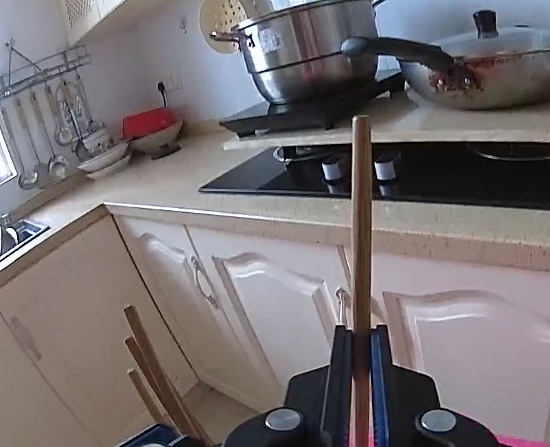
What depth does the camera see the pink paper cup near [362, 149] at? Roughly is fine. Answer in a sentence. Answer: I can't spot any pink paper cup.
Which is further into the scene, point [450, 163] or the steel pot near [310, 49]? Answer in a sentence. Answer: The steel pot near [310, 49] sits farther back.
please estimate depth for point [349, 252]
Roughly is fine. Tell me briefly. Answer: About 0.59 m.
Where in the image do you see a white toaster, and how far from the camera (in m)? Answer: I don't see any white toaster in this image.
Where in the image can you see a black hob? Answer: [427, 173]
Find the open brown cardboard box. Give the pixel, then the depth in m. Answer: This photo doesn't show any open brown cardboard box.
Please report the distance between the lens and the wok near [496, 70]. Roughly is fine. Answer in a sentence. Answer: It's 0.49 m away.
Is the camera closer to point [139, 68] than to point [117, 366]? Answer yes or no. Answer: No.
